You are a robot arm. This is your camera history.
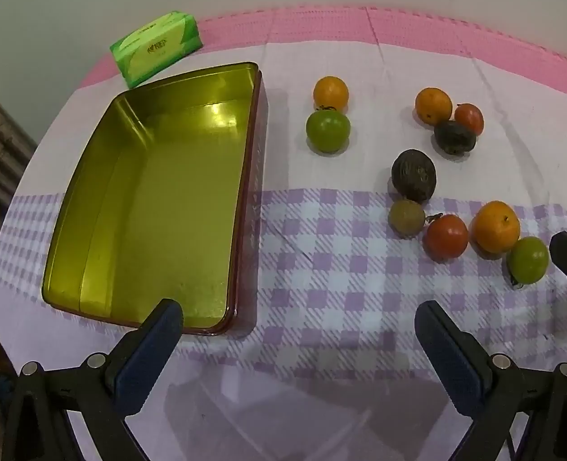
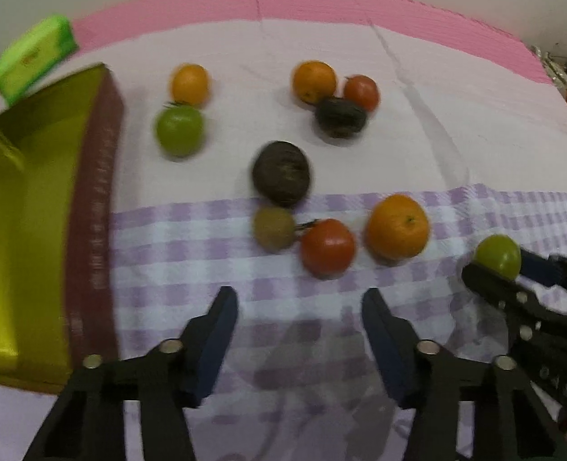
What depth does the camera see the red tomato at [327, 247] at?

14.3 cm

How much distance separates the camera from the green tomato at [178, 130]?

16.3 cm

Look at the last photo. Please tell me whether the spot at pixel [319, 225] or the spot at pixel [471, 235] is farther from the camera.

the spot at pixel [471, 235]

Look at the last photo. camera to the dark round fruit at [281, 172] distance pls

15.3 cm

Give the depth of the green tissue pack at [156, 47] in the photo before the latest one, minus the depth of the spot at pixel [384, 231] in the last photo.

15.4 cm

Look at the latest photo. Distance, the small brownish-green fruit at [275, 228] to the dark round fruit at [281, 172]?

3.2 cm

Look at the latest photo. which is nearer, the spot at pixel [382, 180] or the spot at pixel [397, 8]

the spot at pixel [382, 180]

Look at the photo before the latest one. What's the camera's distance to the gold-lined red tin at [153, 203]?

23.0 cm

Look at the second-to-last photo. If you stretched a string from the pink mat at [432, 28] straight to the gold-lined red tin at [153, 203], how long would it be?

46.9 cm

